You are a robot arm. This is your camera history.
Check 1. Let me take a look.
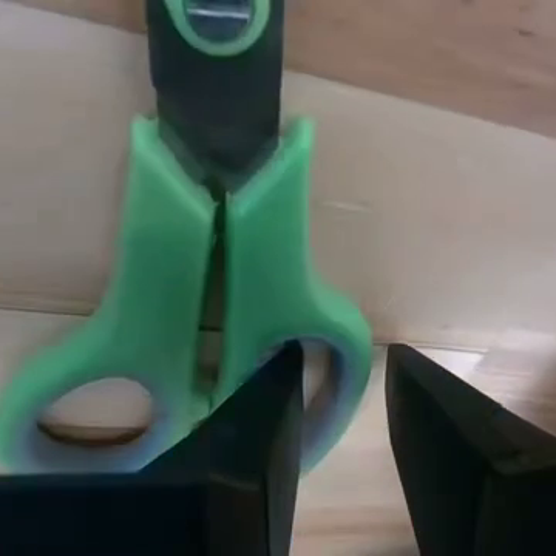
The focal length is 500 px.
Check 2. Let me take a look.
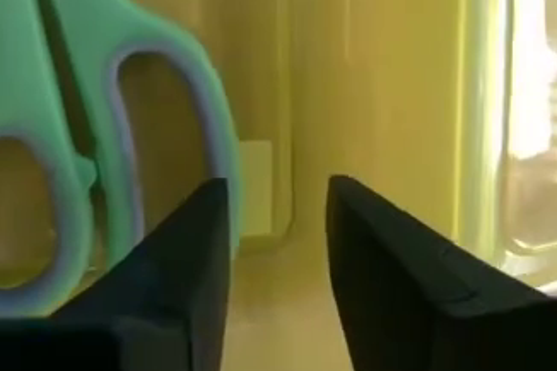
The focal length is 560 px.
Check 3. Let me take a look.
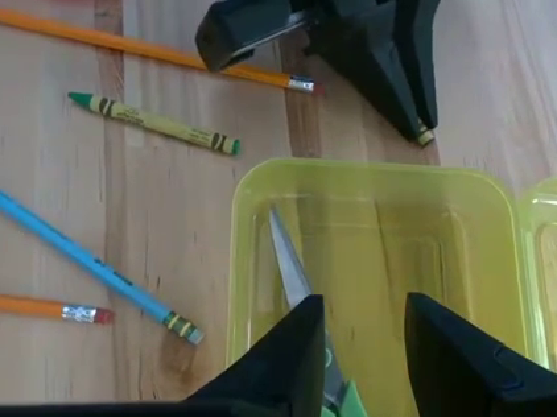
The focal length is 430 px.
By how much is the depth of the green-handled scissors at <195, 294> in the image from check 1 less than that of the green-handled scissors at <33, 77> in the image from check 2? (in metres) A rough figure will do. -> 0.04 m
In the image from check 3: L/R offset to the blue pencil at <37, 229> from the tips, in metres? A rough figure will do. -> left 0.15 m
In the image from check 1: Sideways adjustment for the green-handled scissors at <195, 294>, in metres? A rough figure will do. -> left 0.03 m
